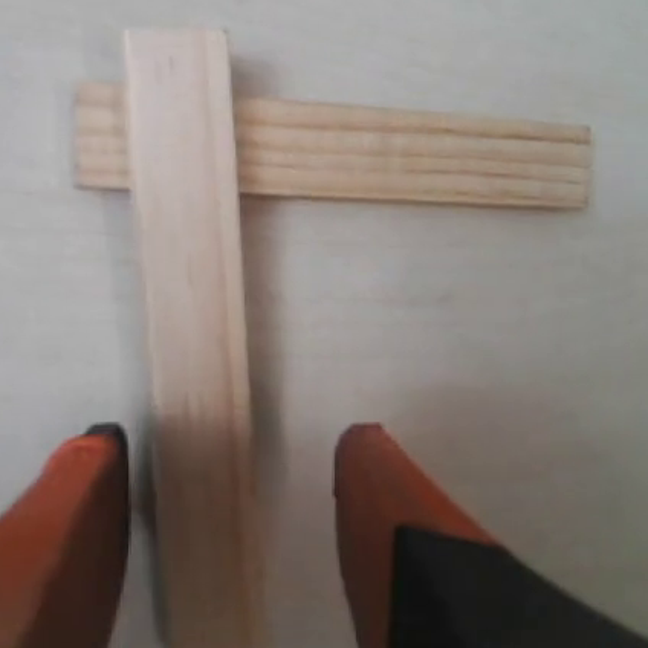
How far off are the gripper fingertips from the cross stick? Around 5.7 centimeters
